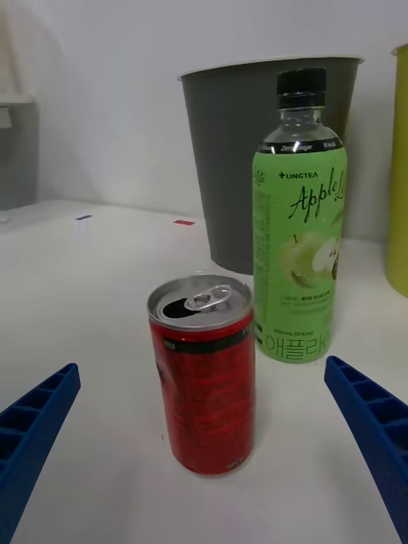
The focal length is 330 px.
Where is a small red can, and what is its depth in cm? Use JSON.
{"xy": [204, 379], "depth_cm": 15.4}
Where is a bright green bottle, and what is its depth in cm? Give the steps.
Position in the image: (298, 229)
Edges: (300, 69), (300, 363)
Size in the image = 363 - 69 = 294 px
Actual size ≈ 20.6 cm
Distance = focal length · actual size / size in the image = 330 · 20.6 / 294 = 23.1 cm
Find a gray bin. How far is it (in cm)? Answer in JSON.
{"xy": [246, 154], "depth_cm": 34.4}
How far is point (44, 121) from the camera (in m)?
0.867
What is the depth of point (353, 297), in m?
0.356
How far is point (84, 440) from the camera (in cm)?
21.9
